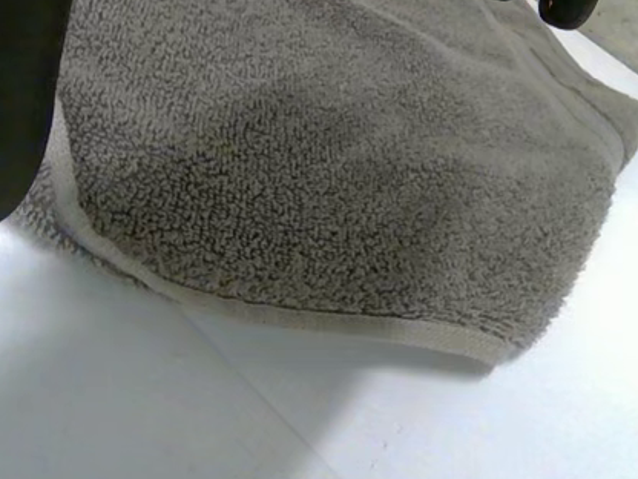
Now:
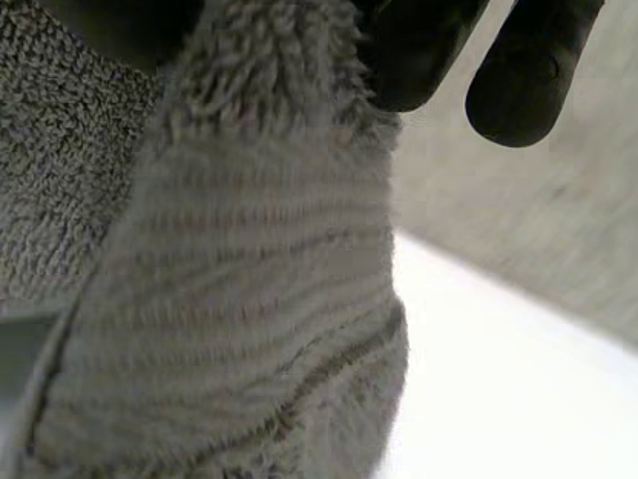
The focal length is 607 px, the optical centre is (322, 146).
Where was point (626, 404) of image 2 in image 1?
out of view
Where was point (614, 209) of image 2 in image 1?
out of view
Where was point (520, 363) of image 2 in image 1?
out of view
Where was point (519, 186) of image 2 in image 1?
out of view
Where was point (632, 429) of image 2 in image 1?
out of view
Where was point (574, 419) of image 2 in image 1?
out of view
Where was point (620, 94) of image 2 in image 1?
out of view
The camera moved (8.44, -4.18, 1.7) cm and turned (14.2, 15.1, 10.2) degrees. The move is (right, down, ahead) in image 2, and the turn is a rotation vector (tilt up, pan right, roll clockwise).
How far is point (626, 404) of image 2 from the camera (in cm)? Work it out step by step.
In image 1: out of view, so can't triangulate
Estimated depth: about 48.1 cm
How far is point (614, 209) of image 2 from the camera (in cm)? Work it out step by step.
In image 1: out of view, so can't triangulate
Estimated depth: about 56.2 cm
